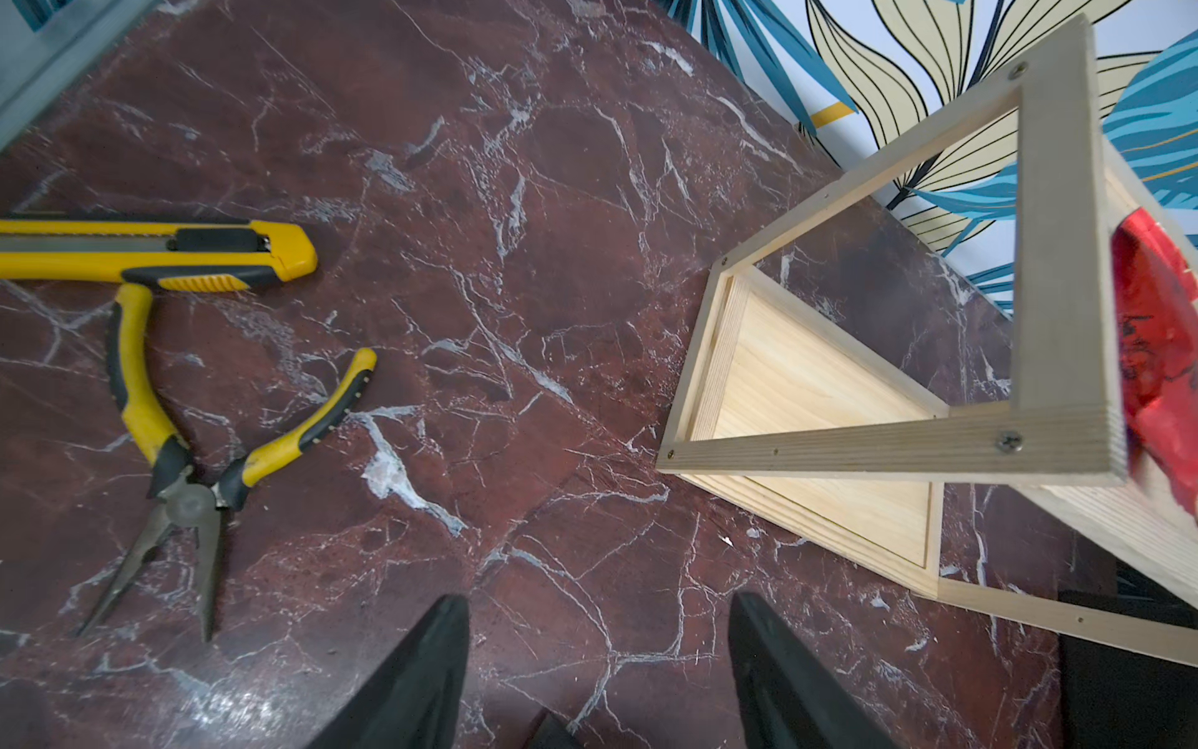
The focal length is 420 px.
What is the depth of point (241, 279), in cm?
22.0
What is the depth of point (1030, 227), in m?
0.15
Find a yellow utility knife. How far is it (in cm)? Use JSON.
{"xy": [234, 256], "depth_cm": 21.8}
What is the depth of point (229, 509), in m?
0.21
